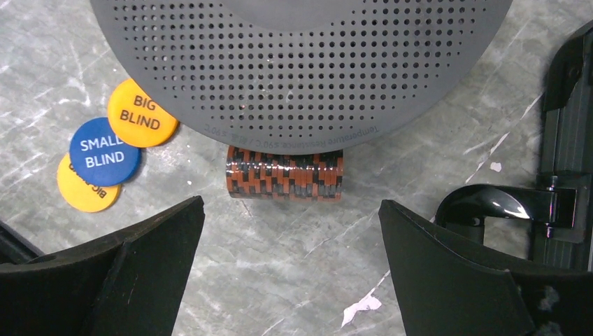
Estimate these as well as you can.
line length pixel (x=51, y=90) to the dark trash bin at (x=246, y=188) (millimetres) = not visible
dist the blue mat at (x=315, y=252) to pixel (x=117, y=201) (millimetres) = not in this picture
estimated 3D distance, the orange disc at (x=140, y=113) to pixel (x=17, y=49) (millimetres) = 107
